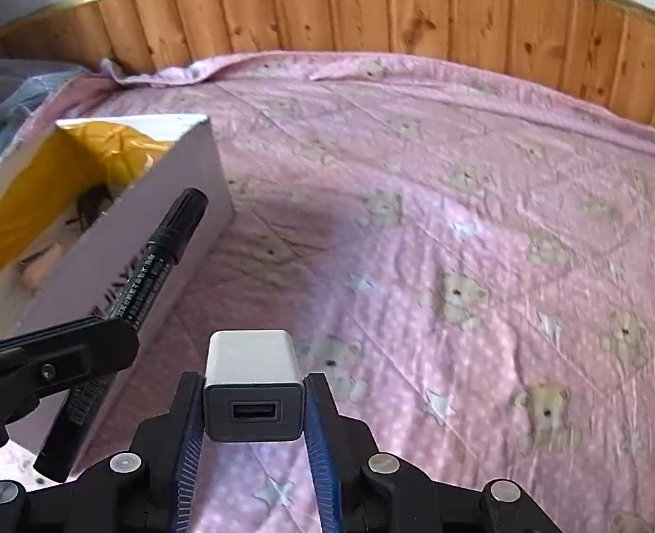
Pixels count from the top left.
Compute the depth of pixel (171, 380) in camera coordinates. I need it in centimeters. 29.4
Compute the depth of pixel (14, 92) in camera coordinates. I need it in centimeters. 58.5
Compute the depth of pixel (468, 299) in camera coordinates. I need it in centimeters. 33.6
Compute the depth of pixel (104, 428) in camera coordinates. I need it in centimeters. 26.2
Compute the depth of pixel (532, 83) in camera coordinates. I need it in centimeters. 53.0
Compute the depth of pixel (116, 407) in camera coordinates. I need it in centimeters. 27.5
